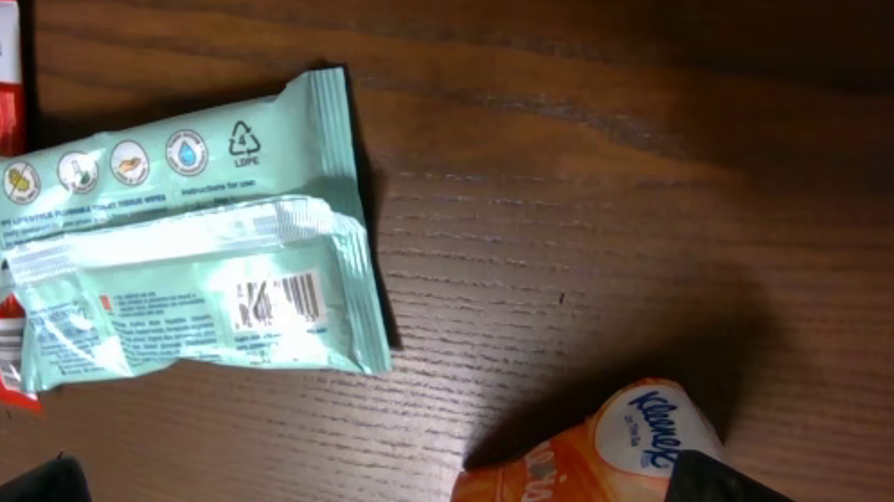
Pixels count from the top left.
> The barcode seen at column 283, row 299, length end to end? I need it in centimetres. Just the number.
2.6
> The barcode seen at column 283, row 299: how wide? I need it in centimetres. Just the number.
1.4
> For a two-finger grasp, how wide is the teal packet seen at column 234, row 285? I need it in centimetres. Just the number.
4.4
